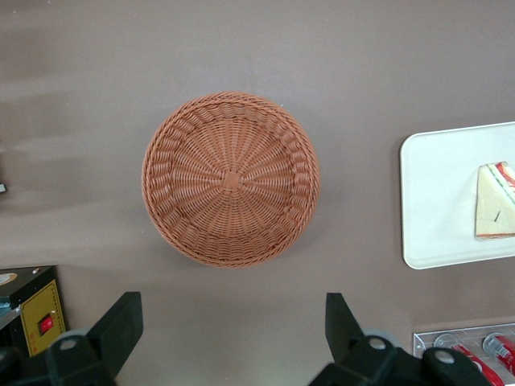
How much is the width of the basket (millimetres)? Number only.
289

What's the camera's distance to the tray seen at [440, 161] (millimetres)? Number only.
581

